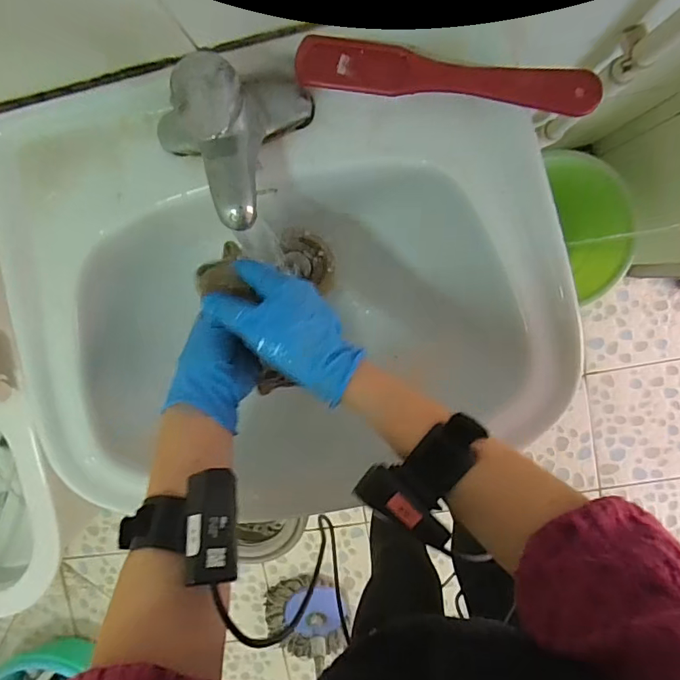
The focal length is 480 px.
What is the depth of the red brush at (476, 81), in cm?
36.0
